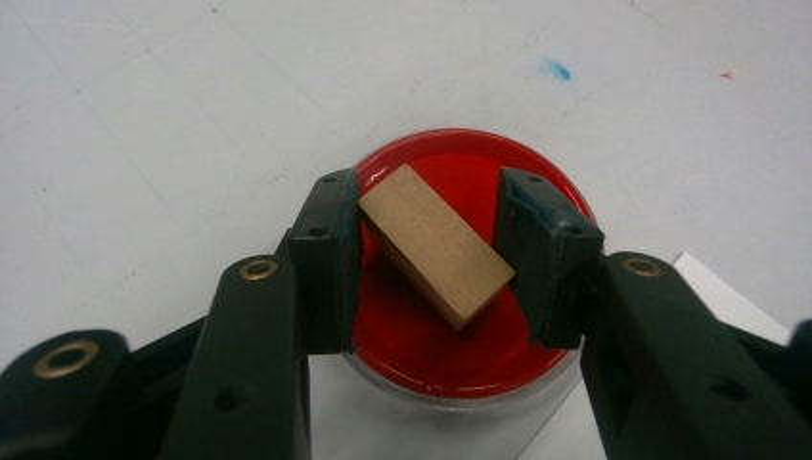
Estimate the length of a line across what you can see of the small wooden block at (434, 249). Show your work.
Real span ~ 3.2 cm
Endpoints: (374, 190), (487, 302)
Span in pixels = sqrt((487 - 374)**2 + (302 - 190)**2) = 159 px
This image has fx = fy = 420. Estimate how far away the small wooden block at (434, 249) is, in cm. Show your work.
Depth = focal length * real span / span in pixels = 420 * 3.2 / 159 = 8.5 cm
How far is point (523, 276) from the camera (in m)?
0.08
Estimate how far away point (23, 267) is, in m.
0.13
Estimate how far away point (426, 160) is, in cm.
12.3
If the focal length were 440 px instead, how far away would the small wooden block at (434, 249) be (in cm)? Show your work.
Depth = focal length * real span / span in pixels = 440 * 3.2 / 159 = 8.9 cm
